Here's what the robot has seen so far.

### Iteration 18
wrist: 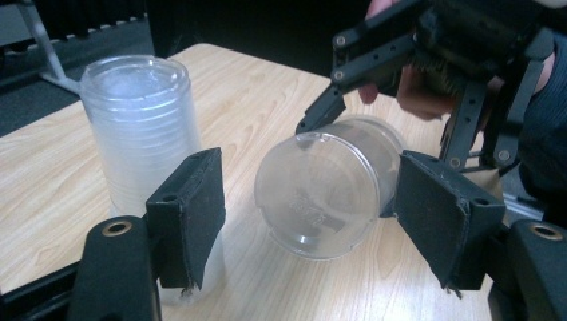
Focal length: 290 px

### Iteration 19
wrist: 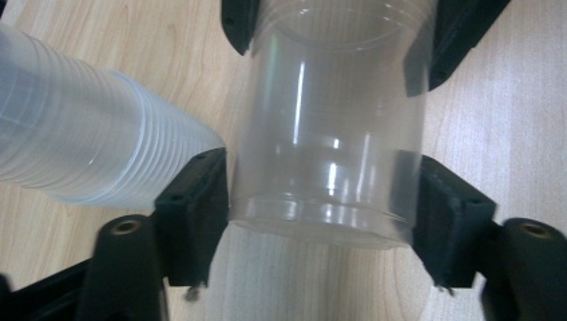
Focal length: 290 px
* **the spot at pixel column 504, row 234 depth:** 0.06 m.
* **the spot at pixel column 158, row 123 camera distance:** 0.15 m.
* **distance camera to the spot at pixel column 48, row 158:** 0.11 m.
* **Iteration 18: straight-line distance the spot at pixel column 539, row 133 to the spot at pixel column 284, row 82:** 0.40 m.
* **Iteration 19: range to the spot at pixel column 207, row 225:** 0.08 m.
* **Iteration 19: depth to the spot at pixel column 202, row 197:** 0.08 m.
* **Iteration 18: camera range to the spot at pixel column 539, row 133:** 0.21 m.
